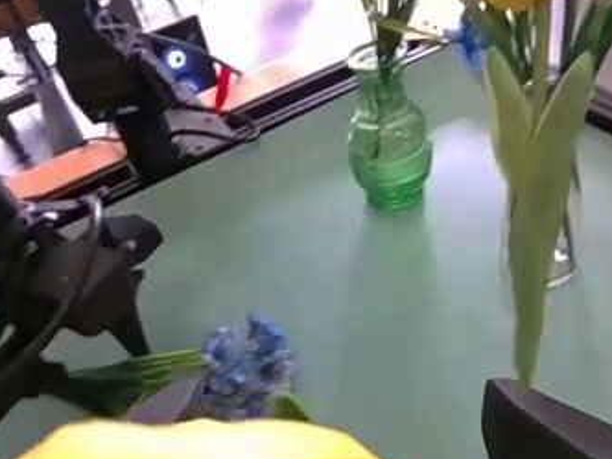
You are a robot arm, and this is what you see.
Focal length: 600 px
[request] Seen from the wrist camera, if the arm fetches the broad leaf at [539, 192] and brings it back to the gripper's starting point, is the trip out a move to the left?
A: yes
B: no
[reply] B
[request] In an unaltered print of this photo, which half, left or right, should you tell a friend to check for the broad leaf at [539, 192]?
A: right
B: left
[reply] A
